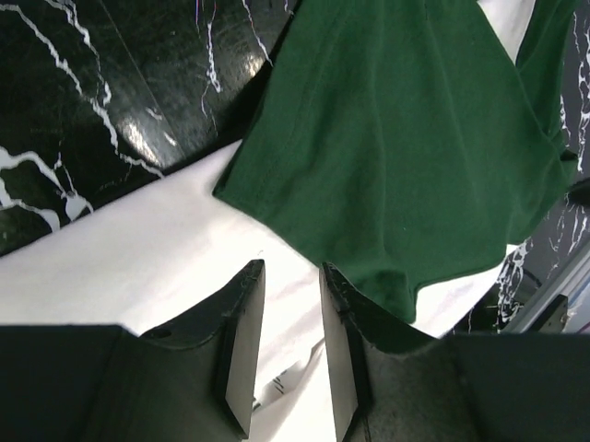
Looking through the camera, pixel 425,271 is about 10.1 inches away.
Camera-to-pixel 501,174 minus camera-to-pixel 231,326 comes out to 8.1 inches.
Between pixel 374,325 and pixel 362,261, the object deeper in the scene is pixel 362,261.
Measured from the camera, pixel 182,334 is 2.9 inches away.
